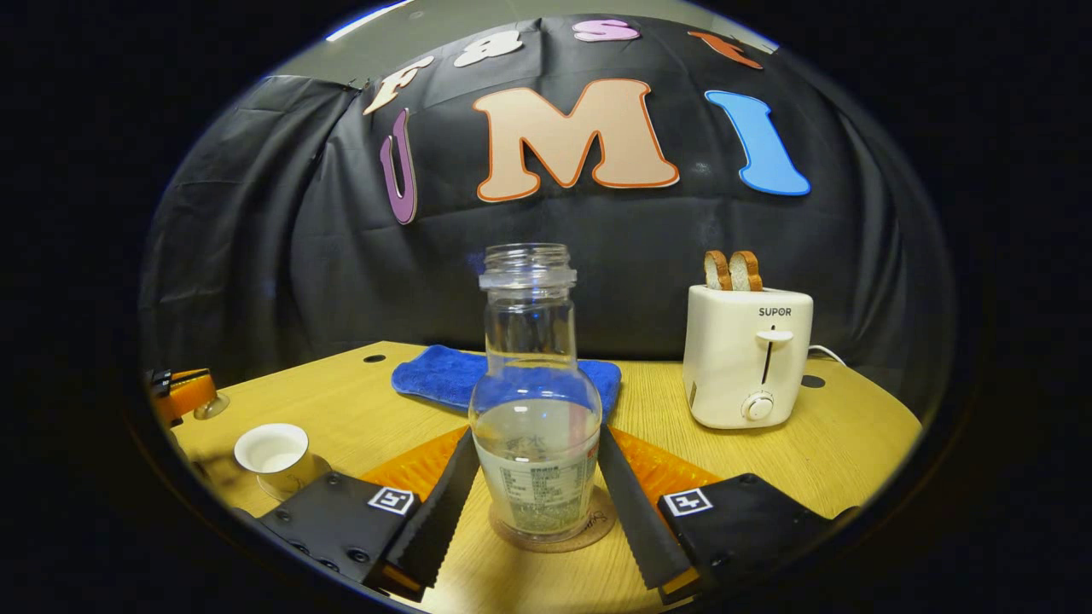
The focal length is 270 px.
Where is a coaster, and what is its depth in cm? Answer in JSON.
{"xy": [601, 510], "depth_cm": 14.8}
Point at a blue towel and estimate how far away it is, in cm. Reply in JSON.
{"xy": [441, 373], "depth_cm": 37.5}
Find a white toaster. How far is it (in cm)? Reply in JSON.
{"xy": [748, 327], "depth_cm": 20.1}
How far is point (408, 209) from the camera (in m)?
0.539
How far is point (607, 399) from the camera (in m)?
0.297
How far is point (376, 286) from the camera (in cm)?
66.5
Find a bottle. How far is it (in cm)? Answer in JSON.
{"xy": [536, 410], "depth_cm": 9.8}
